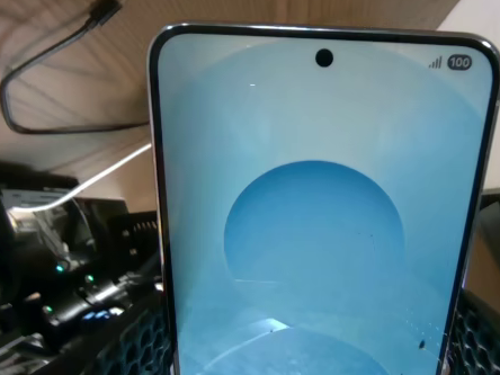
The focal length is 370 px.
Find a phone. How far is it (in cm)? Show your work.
Position in the image: (324, 123)
Edges: (159, 204), (476, 204)
Apparent span = 476 − 159 = 317 px
Real span ≈ 7.7 cm
Depth = focal length × real span / apparent span = 370 × 7.7 / 317 = 9.0 cm
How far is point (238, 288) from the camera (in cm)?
9.5
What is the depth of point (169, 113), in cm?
8.3
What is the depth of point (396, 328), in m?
0.098
